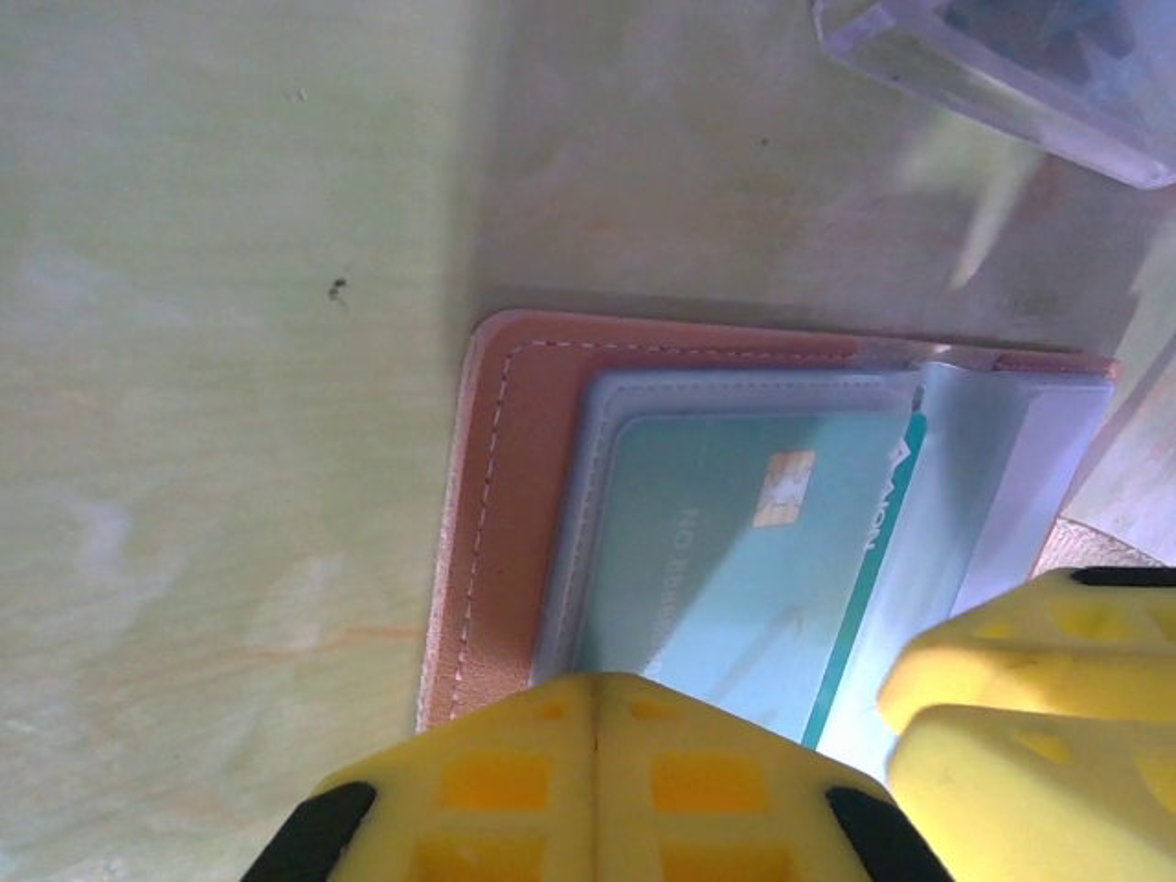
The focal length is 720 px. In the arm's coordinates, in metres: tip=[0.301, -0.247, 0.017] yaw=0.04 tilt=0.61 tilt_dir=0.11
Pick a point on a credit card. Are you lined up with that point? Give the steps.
Credit card: pixel (735, 550)
Where the gripper would land if lowered vertically: (596, 666)
Error right in the image ≈ 0.023 m
Error up in the image ≈ 0.009 m
Image right, in the arm's axes = (cos(yaw), sin(yaw)) = (cos(0.04), sin(0.04)) = (0.999, 0.040)
Image up, in the arm's axes = (-sin(yaw), cos(yaw)) = (-0.040, 0.999)
Move = error right × image right + error up × image up = 0.023 × (0.999, 0.040) + 0.009 × (-0.040, 0.999) = (0.023, 0.010) m
New position = tip + move = (0.301, -0.247) + (0.023, 0.010) = (0.324, -0.237) m
Distance to move = √(0.023² + 0.010²) = 0.025 m
Lined up (within 0.02 m)? 0.025 ≥ 0.02, so no
